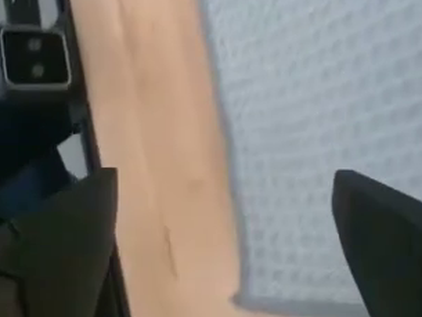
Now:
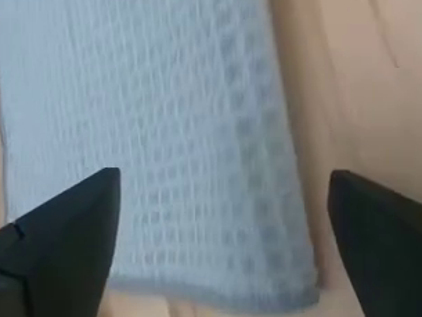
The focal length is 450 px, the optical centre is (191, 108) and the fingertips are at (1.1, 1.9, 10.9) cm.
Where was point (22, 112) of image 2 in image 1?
[261, 87]
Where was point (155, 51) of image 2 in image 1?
out of view
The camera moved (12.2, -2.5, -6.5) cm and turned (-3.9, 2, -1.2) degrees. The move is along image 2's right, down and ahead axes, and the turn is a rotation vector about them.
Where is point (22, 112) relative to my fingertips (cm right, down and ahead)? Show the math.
In image 1: (261, 87)
Lens distortion: small
Corrected for the turn = (261, 87) rotated by (3.9, -2, 1.2) degrees = (246, 58)
Parallax in x = 246 - 22 = 224 px
Pixels from centre = 246 - 191 = 55 px
Depth = (focal length * move right - pixels from centre * move ahead) / parallax = (450 * 12.2 - 55 * (-6.5)) / 224 = (5490 - (-357.5)) / 224 = 5847.5 / 224 = 26.1 cm
Right of the camera = (x - centre x) * depth / focal length = (22 - 191) * 26.1 / 450 = -9.8 cm
Down from the camera = (y - centre y) * depth / focal length = (112 - 108) * 26.1 / 450 = 0.2 cm
Offset = (right, down, depth) - fingertips = (-9.8, 0.2, 26.1) - (1.1, 1.9, 10.9) = (-10.9, -1.7, 15.2) cm
Between the fingers? no
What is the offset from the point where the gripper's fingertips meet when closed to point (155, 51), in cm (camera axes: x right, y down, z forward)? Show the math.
In image 1: out of view, so can't triangulate
Depth ≈ 16.7 cm
Right of the camera = (x - centre x) * depth / focal length = (155 - 191) * 16.7 / 450 = -1.3 cm
Down from the camera = (y - centre y) * depth / focal length = (51 - 108) * 16.7 / 450 = -2.1 cm
Offset = (right, down, depth) - fingertips = (-1.3, -2.1, 16.7) - (1.1, 1.9, 10.9) = (-2.4, -4.0, 5.8) cm
Between the fingers? no
